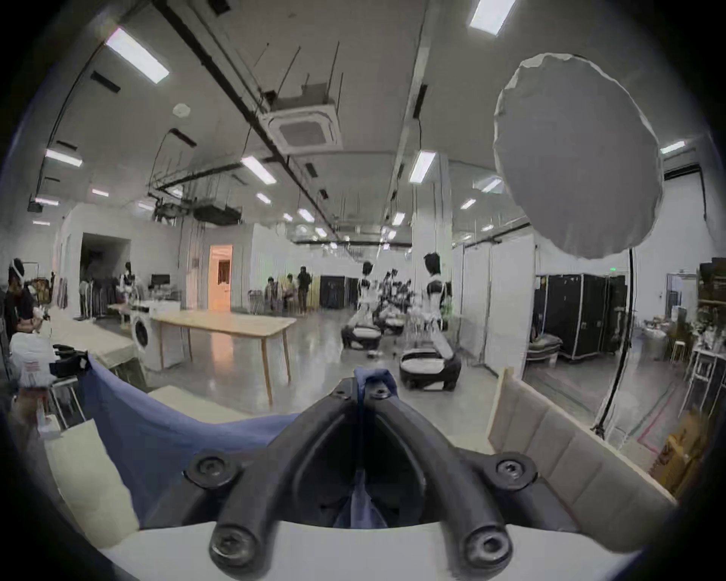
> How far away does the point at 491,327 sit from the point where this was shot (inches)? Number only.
105.6
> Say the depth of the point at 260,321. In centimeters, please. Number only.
216.7
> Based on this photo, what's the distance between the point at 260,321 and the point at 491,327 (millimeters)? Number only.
3006
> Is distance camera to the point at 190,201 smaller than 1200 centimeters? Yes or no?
Yes
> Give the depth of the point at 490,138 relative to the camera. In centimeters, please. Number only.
399.2
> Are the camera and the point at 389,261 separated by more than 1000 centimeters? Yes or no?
No
